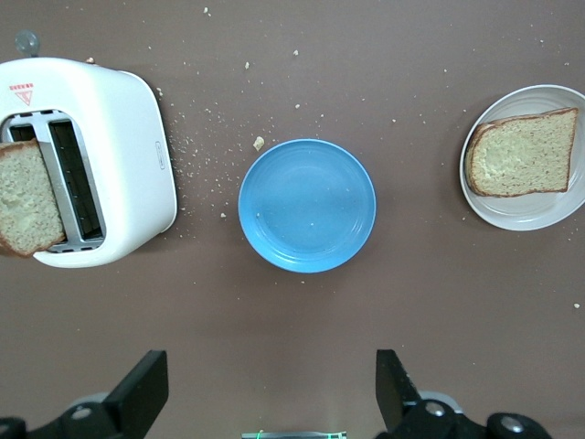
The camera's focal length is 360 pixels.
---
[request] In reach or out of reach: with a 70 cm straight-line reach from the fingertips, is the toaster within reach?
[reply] yes
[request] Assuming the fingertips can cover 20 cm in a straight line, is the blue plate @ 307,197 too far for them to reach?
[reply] yes
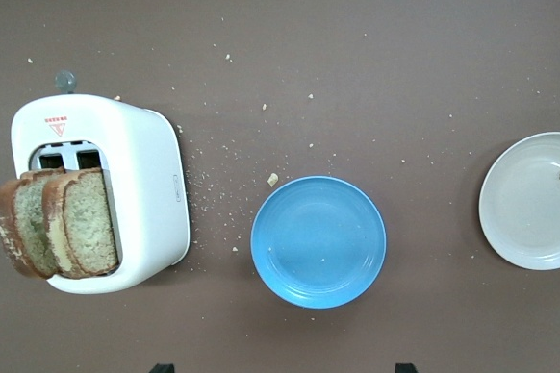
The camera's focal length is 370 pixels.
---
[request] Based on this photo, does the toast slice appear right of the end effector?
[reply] no
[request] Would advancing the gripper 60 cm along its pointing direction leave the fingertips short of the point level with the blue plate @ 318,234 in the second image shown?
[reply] no
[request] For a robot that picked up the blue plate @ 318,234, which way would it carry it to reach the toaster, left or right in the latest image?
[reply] left
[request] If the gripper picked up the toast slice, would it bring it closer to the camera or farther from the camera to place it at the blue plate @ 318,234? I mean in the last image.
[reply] farther
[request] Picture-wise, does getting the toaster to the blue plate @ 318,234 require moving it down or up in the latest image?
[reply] down
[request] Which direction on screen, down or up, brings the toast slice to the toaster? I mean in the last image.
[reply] up
